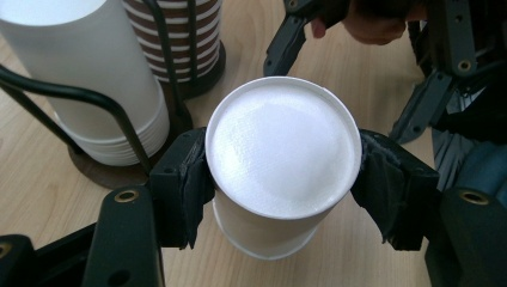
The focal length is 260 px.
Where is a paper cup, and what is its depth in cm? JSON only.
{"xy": [283, 141], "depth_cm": 9.0}
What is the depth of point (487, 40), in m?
0.134
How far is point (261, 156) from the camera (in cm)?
8.8
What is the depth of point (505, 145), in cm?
29.2
